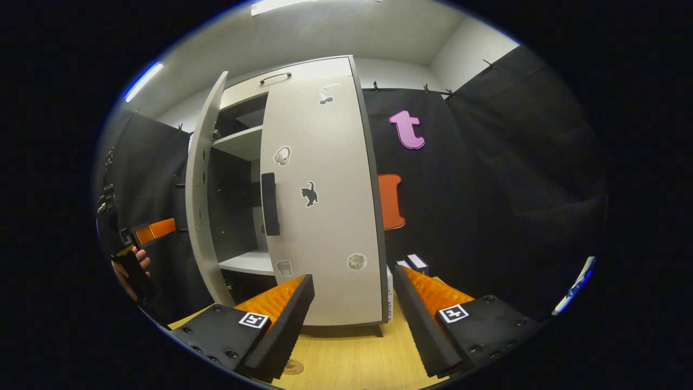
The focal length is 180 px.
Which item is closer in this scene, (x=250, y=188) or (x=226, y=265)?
(x=226, y=265)

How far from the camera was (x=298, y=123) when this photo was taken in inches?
14.14

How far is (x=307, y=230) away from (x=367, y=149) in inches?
8.99

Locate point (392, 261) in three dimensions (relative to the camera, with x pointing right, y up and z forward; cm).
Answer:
(23.2, -36.1, 80.9)

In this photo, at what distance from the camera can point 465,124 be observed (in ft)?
2.448

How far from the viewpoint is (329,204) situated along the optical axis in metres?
0.343

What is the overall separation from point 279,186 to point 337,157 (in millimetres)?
142

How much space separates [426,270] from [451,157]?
2.253 feet

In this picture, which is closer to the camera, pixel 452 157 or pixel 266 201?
pixel 266 201

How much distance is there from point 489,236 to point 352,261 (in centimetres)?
80.5

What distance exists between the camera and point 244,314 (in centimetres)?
6.2

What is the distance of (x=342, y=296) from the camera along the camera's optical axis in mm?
334

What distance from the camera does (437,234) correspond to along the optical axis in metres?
0.798

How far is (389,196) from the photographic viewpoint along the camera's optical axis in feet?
2.687

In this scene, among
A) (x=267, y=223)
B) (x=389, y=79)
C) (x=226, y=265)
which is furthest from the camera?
(x=389, y=79)

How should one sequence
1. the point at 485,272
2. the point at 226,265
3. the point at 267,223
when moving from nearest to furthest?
1. the point at 267,223
2. the point at 226,265
3. the point at 485,272

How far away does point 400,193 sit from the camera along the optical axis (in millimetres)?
819

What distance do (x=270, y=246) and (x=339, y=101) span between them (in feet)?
1.360

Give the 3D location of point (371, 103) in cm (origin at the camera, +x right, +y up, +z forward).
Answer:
(13.9, 62.9, 86.0)

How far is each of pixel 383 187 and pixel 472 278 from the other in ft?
2.722

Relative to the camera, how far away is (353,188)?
344 millimetres

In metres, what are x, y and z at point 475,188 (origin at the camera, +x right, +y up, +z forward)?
(0.698, 0.065, 0.754)

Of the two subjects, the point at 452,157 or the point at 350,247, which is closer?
the point at 350,247
